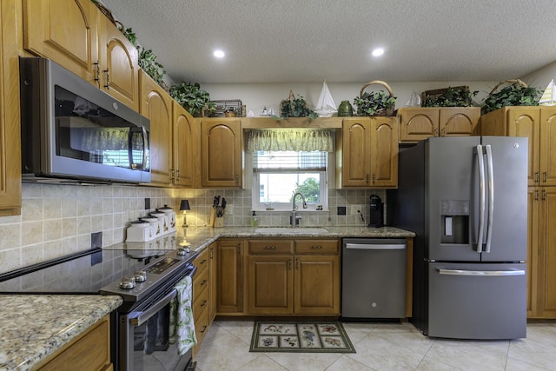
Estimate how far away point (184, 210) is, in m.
2.893
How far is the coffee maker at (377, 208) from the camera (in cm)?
294.7
